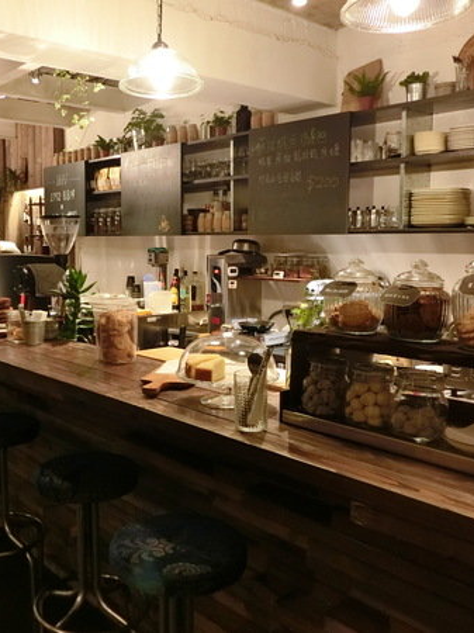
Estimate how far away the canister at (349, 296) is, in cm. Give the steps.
Edges: (356, 259), (356, 333)
True size ≈ 19.6 cm
Apparent size = 333 - 259 = 74 px
Focal length ≈ 610 px
Distance from the camera = focal length × true size / apparent size = 610 × 19.6 / 74 = 161.6 cm
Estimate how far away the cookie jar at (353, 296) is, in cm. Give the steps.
Edges: (356, 259), (355, 333)
True size ≈ 19.6 cm
Apparent size = √((356 - 355)² + (333 - 259)²) = 74 px
Distance from the camera = focal length × true size / apparent size = 610 × 19.6 / 74 = 161.6 cm
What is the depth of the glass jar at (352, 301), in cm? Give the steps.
Edges: (355, 259), (355, 333)
True size ≈ 19.6 cm
Apparent size = 333 - 259 = 74 px
Distance from the camera = focal length × true size / apparent size = 610 × 19.6 / 74 = 161.6 cm
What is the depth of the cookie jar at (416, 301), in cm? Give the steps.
Edges: (419, 259), (420, 342)
True size ≈ 19.9 cm
Apparent size = √((420 - 419)² + (342 - 259)²) = 83 px
Distance from the camera = focal length × true size / apparent size = 610 × 19.9 / 83 = 146.3 cm
